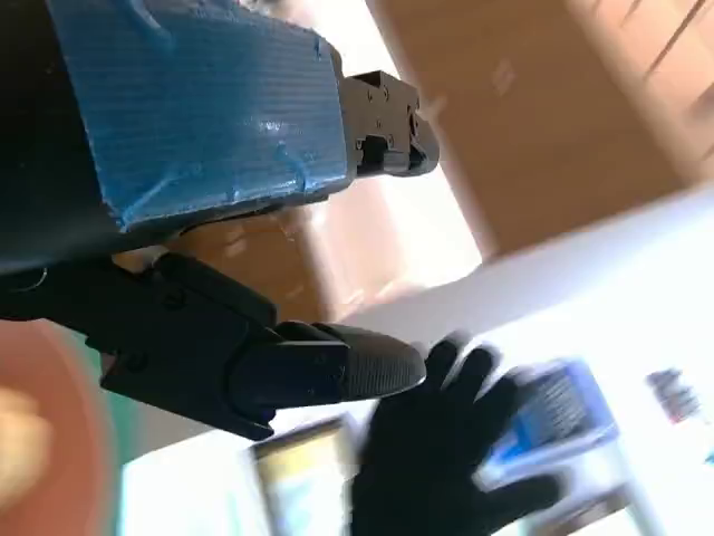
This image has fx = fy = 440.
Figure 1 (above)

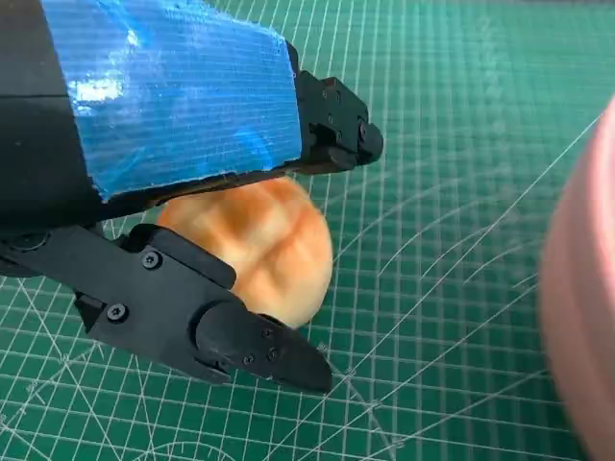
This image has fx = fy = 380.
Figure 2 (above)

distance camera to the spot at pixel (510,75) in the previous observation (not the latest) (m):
1.84
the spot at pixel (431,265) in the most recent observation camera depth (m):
0.18
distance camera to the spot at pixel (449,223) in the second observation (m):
0.19
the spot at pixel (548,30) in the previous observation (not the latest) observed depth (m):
1.86
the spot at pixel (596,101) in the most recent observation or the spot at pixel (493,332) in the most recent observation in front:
spot at pixel (493,332) in the most recent observation
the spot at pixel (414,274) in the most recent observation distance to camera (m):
0.18
